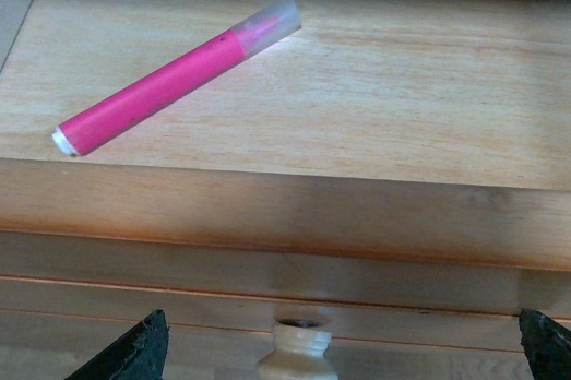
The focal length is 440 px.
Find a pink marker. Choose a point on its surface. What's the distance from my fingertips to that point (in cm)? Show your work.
Where the fingertips would meet: pixel (336, 321), depth ≈ 10.0 cm
Pink marker: pixel (132, 104), depth ≈ 19.1 cm
Forward = object depth - fingertip depth = 19.1 - 10.0 = 9.1 cm
Right of the fingertips ≈ -8.3 cm
Down from the fingertips ≈ -7.5 cm
Distance = √(forward² + right² + down²) = √(9.1² + (-8.3)² + (-7.5)²) = 14.4 cm
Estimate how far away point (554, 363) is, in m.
0.086
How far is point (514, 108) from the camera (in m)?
0.195
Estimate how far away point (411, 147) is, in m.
0.189
